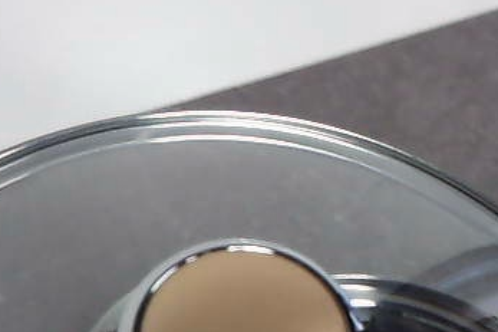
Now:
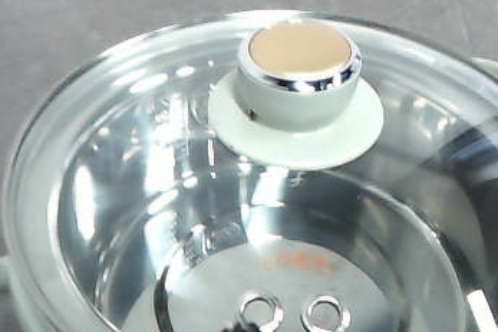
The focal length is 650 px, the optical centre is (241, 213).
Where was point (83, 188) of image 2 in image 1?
out of view
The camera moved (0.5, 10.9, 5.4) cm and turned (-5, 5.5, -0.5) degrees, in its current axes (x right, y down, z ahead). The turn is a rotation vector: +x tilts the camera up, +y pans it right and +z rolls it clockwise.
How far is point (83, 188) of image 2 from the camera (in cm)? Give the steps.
Match in image 1: out of view, so can't triangulate
Estimated depth ≈ 30.0 cm
